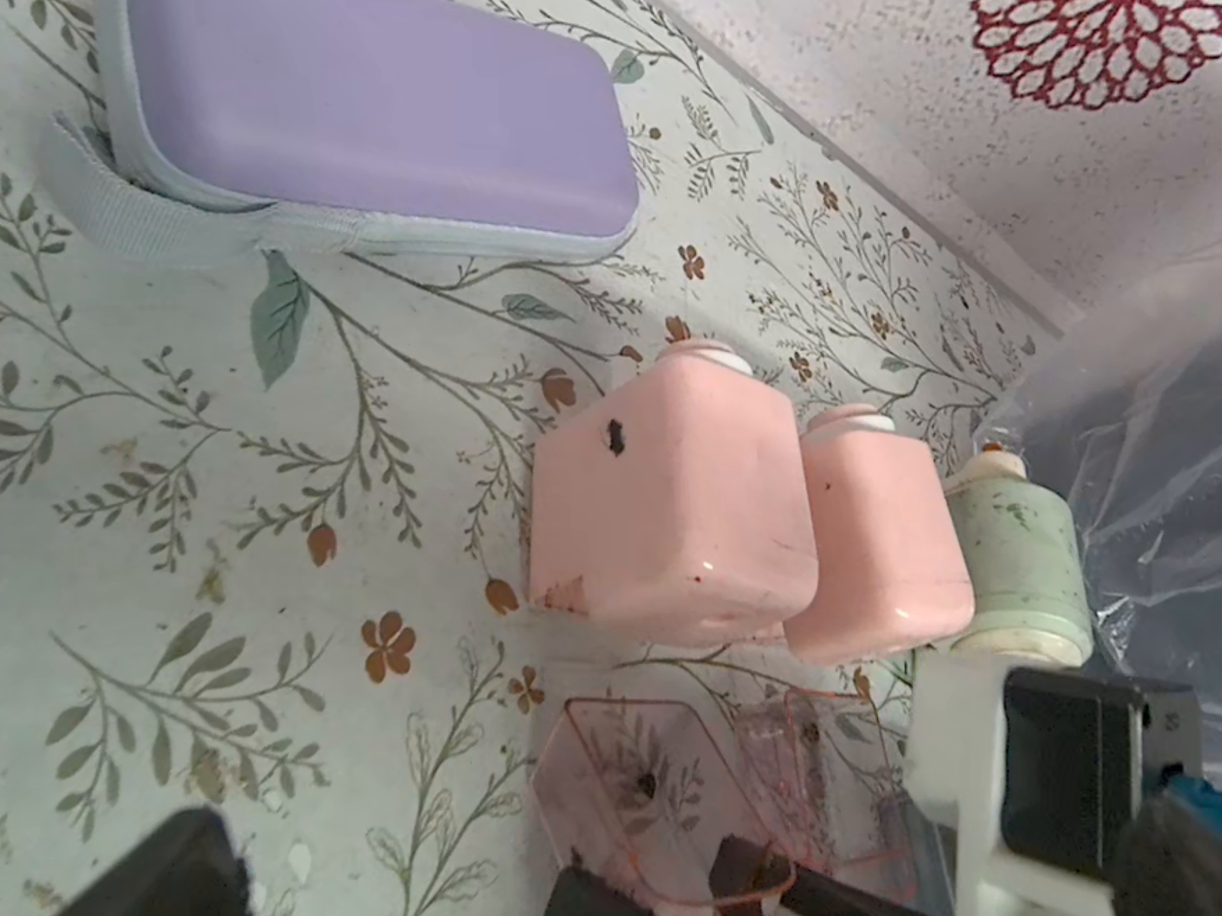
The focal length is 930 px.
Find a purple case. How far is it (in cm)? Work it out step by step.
Location: (299, 84)
Edge pixels: (99, 37), (637, 191)
Apparent span = √((637 − 99)² + (191 − 37)²) = 560 px
Actual span ≈ 15.9 cm
Distance from the camera = focal length × actual span / apparent span = 930 × 15.9 / 560 = 26.4 cm
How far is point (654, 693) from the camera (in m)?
0.299
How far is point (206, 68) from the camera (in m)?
0.225
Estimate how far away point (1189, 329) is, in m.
0.397
